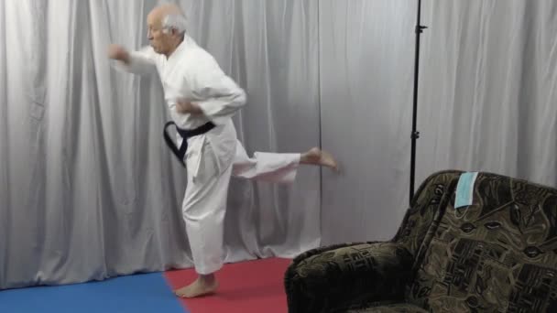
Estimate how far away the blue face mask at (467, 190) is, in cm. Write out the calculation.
Opposite edges: (468, 171), (461, 207)
True size ≈ 13.2 cm
Size in the image = √((468 - 461)² + (207 - 171)²) = 37 px
Focal length ≈ 520 px
Depth = focal length × true size / size in the image = 520 × 13.2 / 37 = 185.5 cm
